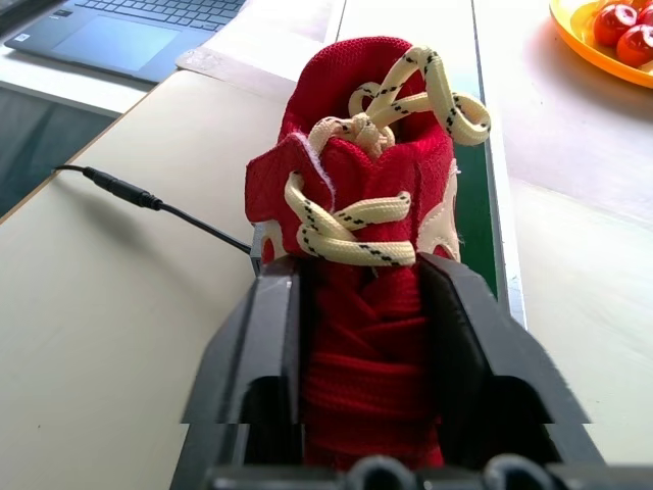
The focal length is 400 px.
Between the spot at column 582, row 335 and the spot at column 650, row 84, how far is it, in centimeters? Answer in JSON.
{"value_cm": 23.2}
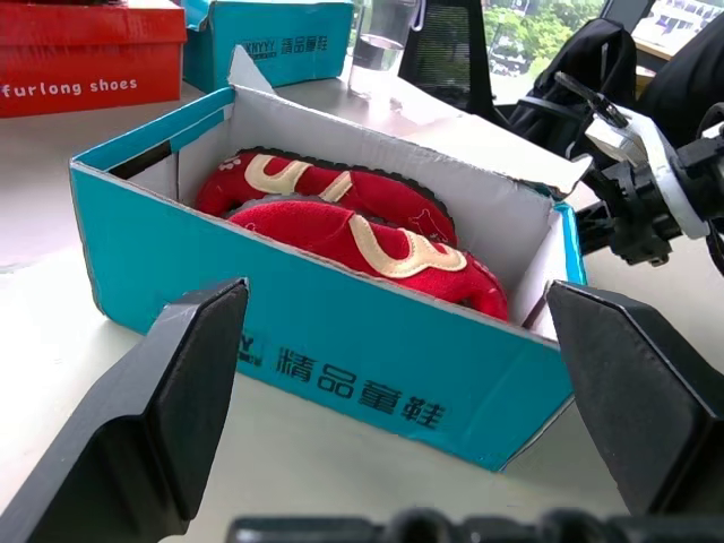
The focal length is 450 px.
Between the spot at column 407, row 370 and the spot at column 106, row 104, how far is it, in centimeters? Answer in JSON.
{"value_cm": 33.5}
